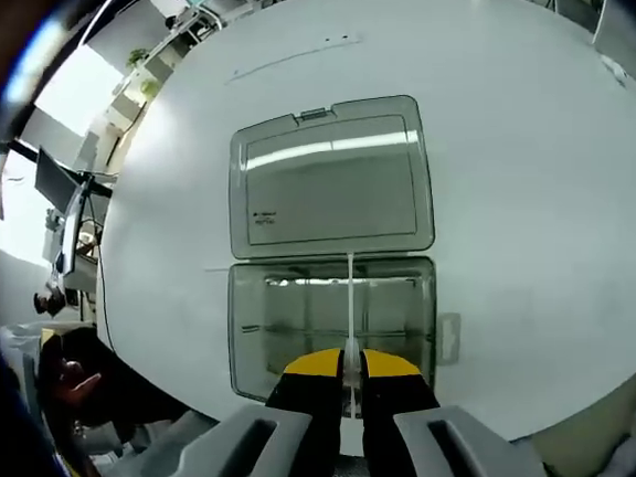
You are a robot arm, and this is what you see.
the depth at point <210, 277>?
0.256 m
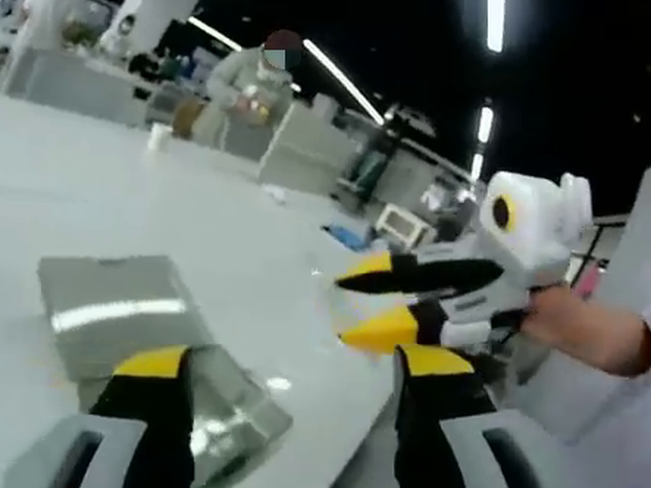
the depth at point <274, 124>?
1.613 m
